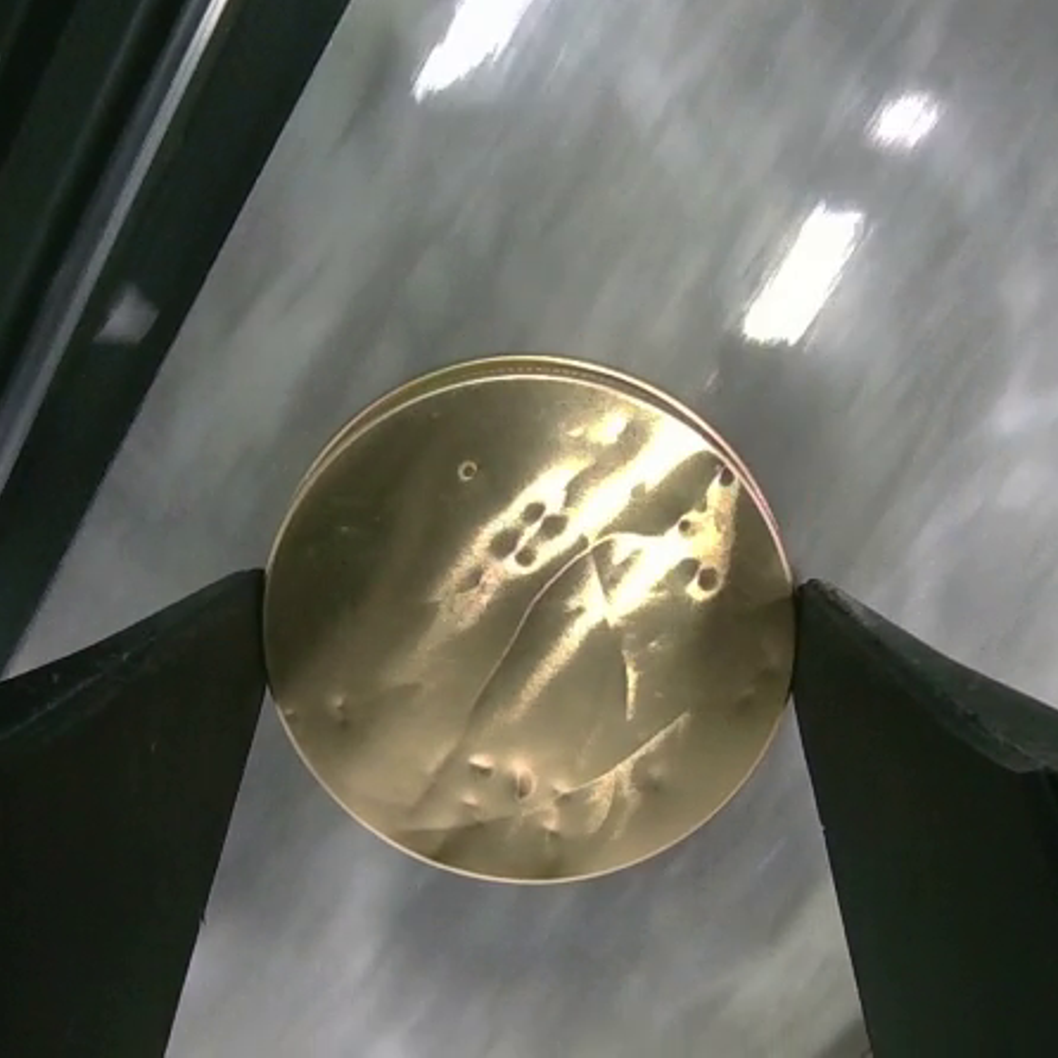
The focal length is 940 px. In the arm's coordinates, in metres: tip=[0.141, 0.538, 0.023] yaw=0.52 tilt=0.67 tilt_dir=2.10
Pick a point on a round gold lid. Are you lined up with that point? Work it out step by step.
Round gold lid: at (532, 613)
Going straight down, the gripper lands at: (525, 600)
Offset right in the image ≈ 0.001 m
Offset up in the image ≈ 0.002 m
Image right, in the arm's axes = (cos(yaw), sin(yaw)) = (cos(0.52), sin(0.52)) = (0.868, 0.497)
Image up, in the arm's axes = (-sin(yaw), cos(yaw)) = (-0.497, 0.868)
Move = offset right × image right + offset up × image up = 0.001 × (0.868, 0.497) + 0.002 × (-0.497, 0.868) = (0.000, 0.002) m
Goal = tip + move = (0.141, 0.538) + (0.000, 0.002) = (0.141, 0.540) m
Length of the move = √(0.000² + 0.002²) = 0.002 m
Lined up (within 0.02 m)? 0.002 < 0.02, so yes
